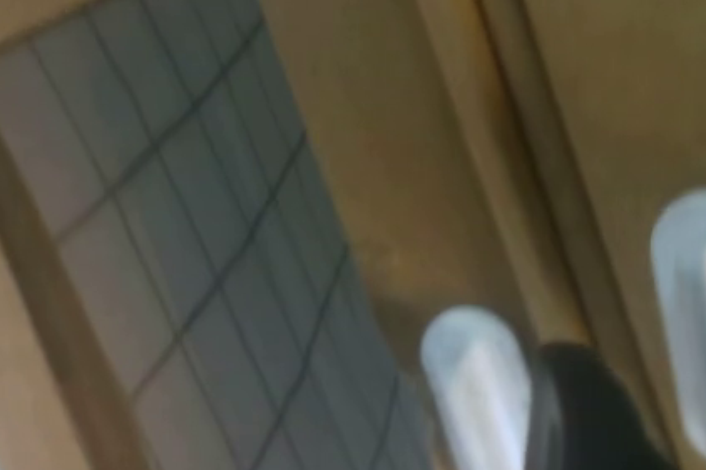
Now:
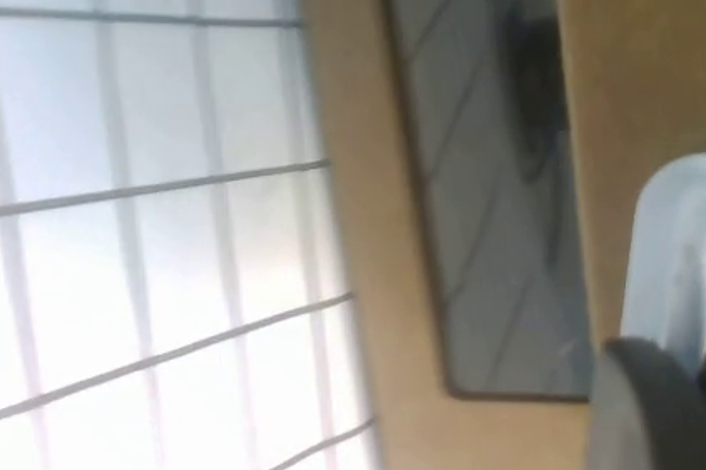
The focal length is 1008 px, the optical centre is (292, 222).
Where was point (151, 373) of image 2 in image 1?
out of view
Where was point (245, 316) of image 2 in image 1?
out of view
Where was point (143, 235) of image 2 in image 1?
out of view
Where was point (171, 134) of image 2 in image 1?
out of view
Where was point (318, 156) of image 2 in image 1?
out of view
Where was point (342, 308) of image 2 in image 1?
out of view
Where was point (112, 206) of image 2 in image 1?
out of view
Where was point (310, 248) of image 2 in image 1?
out of view
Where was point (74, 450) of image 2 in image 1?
out of view
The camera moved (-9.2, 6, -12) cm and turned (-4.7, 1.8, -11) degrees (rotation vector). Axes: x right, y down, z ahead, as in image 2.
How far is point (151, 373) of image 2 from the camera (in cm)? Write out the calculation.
Same point in image 1: out of view, so can't triangulate
Estimated depth ≈ 28.9 cm
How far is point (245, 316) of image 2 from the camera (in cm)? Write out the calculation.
Same point in image 1: out of view, so can't triangulate
Estimated depth ≈ 32.2 cm
